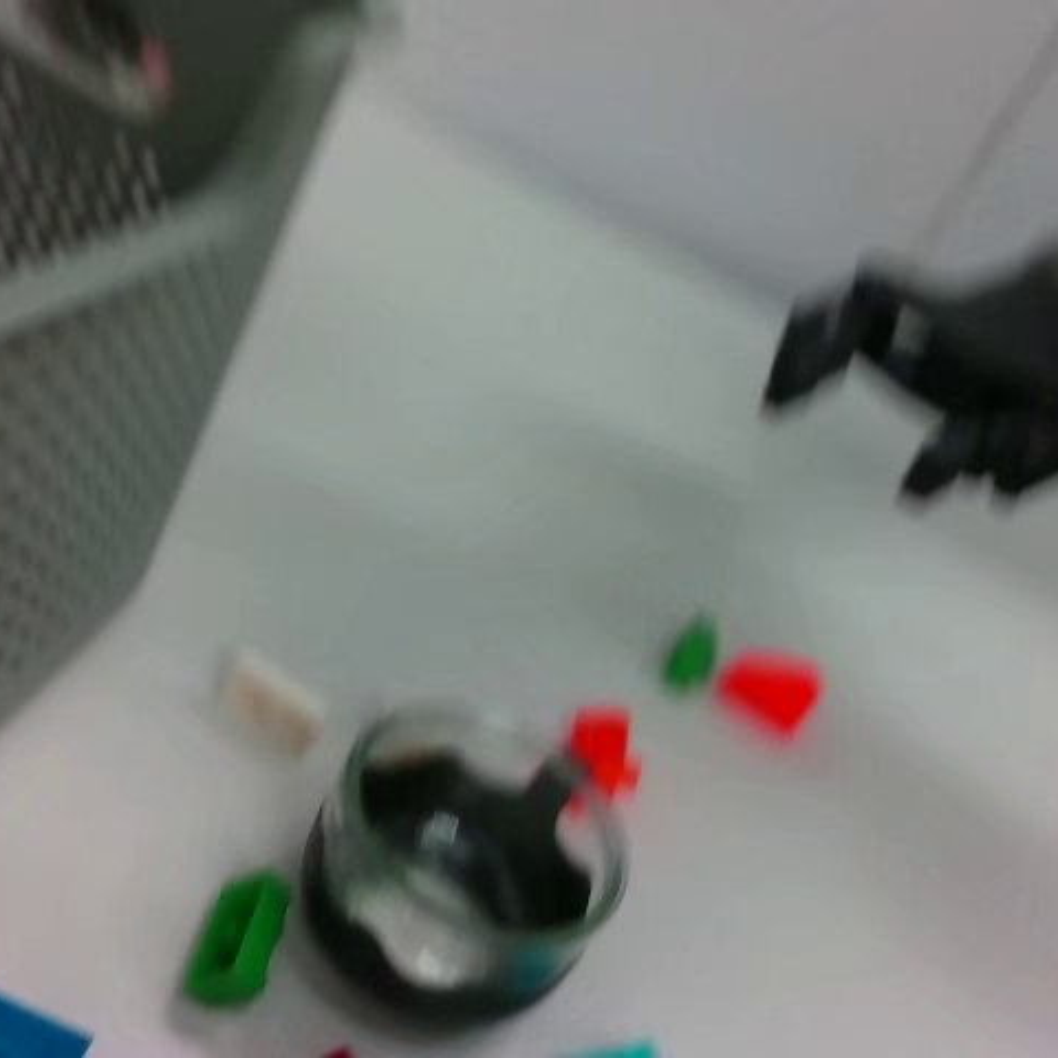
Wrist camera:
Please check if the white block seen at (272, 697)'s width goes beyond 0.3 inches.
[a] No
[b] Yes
b
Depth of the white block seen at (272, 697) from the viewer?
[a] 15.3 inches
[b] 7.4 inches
a
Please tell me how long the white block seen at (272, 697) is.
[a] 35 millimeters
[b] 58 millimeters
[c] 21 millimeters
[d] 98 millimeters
a
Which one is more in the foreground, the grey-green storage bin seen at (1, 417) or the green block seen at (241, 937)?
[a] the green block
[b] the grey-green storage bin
b
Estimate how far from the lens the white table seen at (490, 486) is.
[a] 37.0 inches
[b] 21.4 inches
b
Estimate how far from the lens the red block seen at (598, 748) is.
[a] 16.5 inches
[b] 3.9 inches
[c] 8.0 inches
a
